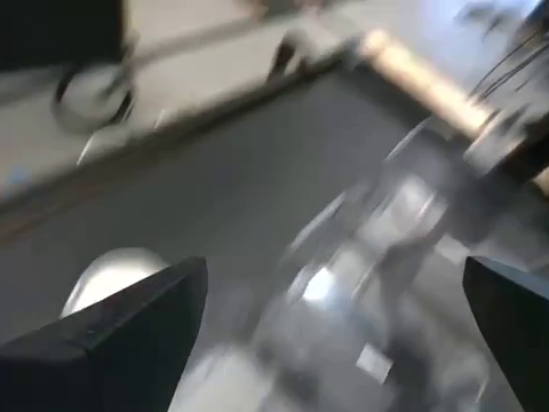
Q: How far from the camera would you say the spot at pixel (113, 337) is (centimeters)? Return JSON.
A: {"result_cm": 6.6}
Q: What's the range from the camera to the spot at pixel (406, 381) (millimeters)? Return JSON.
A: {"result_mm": 360}
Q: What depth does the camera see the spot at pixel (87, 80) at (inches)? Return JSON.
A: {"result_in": 65.3}
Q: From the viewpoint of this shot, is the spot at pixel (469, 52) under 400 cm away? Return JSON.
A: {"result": true}
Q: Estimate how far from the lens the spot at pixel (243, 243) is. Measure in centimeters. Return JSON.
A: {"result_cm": 41.6}
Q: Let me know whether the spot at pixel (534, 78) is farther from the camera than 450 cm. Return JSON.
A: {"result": false}
